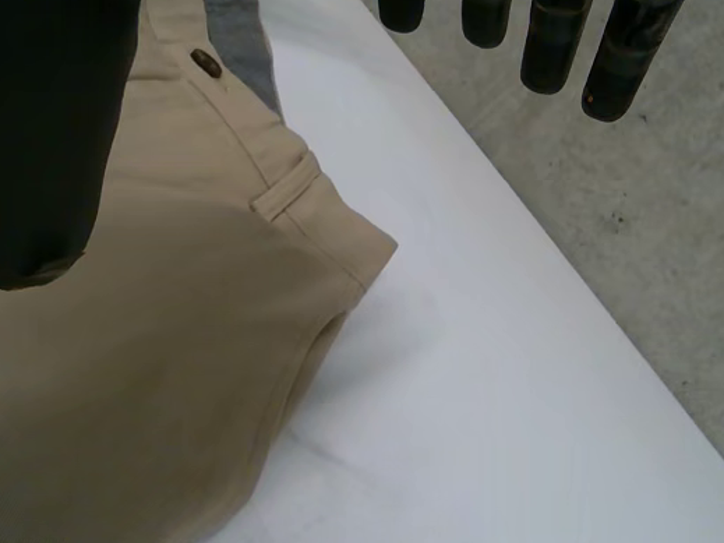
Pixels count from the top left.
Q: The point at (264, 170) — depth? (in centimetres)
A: 29
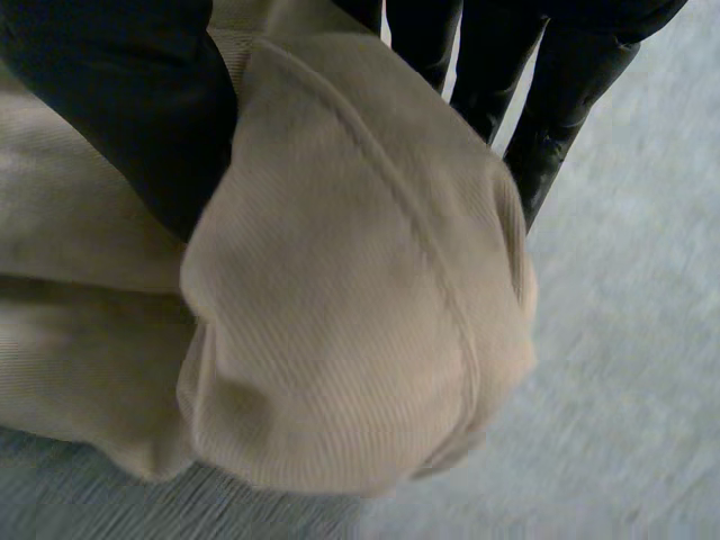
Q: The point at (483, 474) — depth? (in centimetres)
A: 58
